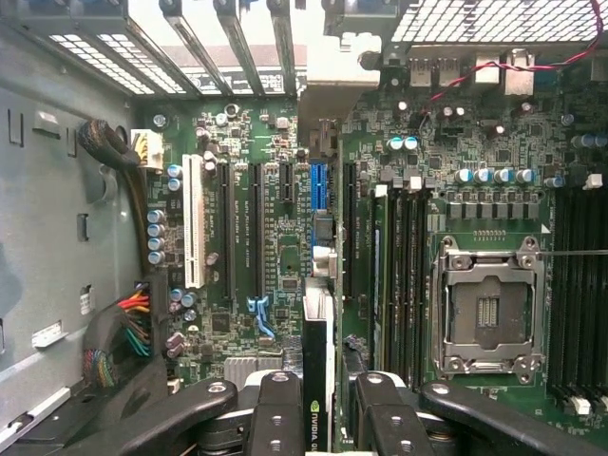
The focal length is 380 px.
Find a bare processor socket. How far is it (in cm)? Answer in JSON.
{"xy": [486, 313], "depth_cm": 25.3}
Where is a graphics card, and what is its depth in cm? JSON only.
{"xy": [315, 361], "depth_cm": 12.4}
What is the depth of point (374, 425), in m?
0.082
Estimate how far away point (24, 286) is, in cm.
15.4
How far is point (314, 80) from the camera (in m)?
0.111
